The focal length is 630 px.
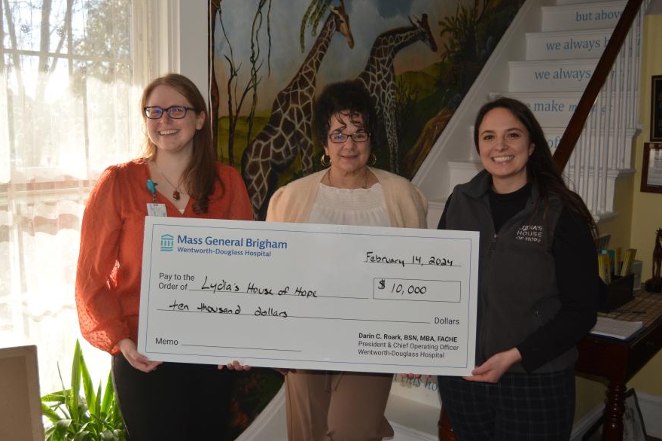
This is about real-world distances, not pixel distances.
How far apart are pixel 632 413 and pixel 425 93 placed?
6.46 feet

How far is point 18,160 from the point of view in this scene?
6.59 ft

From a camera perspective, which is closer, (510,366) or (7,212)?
(510,366)

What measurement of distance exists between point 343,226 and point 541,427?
72cm

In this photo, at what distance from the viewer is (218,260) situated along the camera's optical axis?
161 cm

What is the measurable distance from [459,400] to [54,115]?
5.10 ft

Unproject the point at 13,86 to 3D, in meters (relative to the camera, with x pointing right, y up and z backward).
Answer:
(-0.99, 0.42, -1.97)

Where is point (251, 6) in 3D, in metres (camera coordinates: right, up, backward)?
(-0.32, 0.86, -2.54)

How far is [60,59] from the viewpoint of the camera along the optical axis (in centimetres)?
206

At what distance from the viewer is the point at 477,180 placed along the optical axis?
169 cm

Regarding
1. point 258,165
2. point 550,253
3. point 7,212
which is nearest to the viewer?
point 550,253

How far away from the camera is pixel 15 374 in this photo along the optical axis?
4.56 ft

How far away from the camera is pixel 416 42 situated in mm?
3431

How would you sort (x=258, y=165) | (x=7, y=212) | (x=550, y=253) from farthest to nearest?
(x=258, y=165)
(x=7, y=212)
(x=550, y=253)

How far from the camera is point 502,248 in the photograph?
62.3 inches

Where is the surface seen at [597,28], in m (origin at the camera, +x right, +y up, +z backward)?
(1.63, 1.18, -3.87)

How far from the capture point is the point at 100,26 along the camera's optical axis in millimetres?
2145

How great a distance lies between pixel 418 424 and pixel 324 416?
1.00m

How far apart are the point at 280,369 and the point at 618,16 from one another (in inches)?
127

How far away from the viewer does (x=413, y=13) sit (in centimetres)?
339

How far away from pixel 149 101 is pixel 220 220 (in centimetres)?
39

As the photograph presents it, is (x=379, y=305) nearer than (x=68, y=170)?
Yes

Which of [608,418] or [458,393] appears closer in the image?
[458,393]
